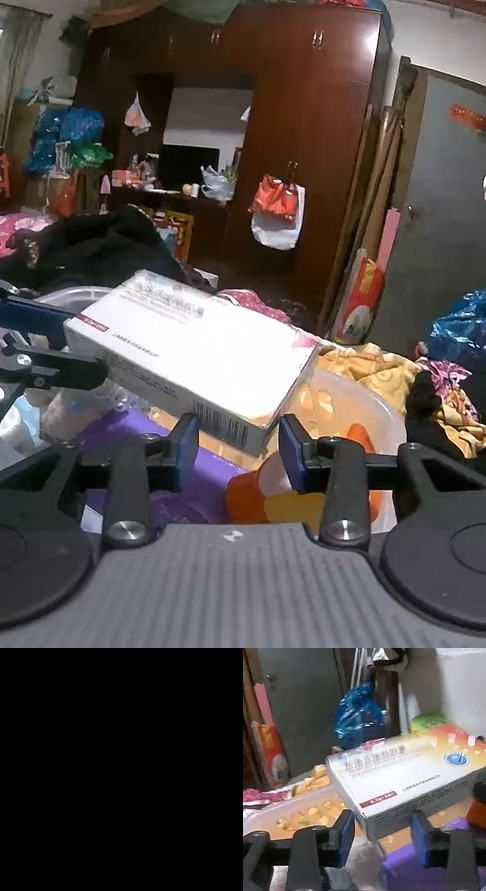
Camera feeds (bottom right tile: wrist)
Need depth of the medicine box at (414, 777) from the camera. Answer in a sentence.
In camera coordinates, the medicine box at (414, 777) has a depth of 0.17 m.

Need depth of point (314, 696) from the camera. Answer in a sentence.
In camera coordinates, point (314, 696) has a depth of 2.55 m.

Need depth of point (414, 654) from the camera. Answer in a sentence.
In camera coordinates, point (414, 654) has a depth of 1.34 m.

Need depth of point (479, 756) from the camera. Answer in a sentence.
In camera coordinates, point (479, 756) has a depth of 0.20 m.

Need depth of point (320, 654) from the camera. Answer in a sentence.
In camera coordinates, point (320, 654) has a depth of 2.45 m.

